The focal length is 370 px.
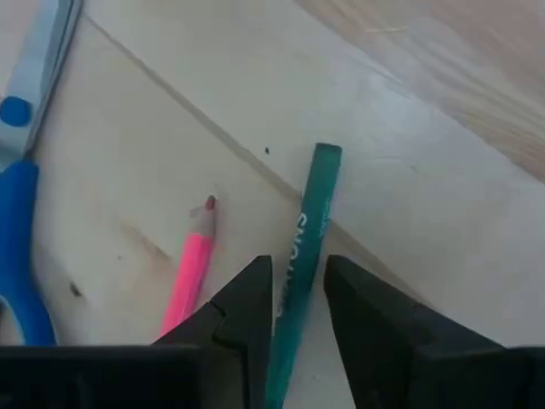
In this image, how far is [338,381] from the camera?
10.6cm

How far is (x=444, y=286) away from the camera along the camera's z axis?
0.100 meters

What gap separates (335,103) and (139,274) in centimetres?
8.1

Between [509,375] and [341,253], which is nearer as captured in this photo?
[509,375]

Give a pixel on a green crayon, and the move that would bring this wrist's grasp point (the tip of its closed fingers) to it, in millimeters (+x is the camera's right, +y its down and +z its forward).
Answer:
[308,257], offset (1, -5, -4)

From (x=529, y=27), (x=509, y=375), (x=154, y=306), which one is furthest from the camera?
(x=154, y=306)

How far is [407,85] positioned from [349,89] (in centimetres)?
1.6

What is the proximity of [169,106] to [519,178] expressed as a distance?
0.333 feet

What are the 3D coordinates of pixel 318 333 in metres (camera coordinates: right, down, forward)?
(0.013, 0.037, 0.107)

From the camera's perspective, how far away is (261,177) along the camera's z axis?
0.110 meters

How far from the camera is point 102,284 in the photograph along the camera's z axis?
0.398ft

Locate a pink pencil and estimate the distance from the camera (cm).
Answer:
[191,267], 11.2 cm

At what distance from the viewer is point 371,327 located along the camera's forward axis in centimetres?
7.5

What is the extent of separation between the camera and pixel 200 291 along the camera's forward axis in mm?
114

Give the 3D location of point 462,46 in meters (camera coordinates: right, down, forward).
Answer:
(0.051, -0.042, 0.099)

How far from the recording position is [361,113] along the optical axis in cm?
10.4

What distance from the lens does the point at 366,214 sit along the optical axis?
0.342ft

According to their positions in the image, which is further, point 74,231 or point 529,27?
point 74,231

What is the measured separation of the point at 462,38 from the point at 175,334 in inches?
3.99
